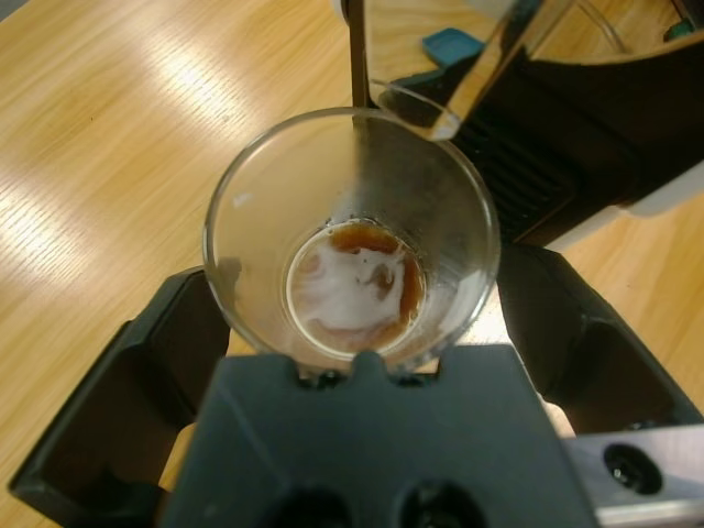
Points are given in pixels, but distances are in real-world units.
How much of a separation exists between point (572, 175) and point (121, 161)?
242 millimetres

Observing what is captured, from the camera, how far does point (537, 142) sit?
80 mm

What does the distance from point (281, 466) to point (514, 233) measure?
105 mm

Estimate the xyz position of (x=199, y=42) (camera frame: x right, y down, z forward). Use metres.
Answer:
(-0.114, -0.173, 0.230)

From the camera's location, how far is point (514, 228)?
0.11m

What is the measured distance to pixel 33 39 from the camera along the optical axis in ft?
0.75

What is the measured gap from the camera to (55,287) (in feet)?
0.60

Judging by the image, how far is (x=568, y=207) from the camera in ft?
0.30

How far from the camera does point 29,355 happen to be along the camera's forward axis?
173 mm

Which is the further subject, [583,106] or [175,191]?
[175,191]

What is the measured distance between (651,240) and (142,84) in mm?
346

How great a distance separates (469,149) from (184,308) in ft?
0.30

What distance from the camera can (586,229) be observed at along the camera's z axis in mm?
99

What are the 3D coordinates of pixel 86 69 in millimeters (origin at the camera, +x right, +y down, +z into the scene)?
(-191, -151, 222)

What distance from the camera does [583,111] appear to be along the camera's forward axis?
6.6 centimetres

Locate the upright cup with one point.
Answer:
(349, 237)

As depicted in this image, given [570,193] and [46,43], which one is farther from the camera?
[46,43]

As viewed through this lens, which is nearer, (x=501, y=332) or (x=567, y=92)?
(x=567, y=92)
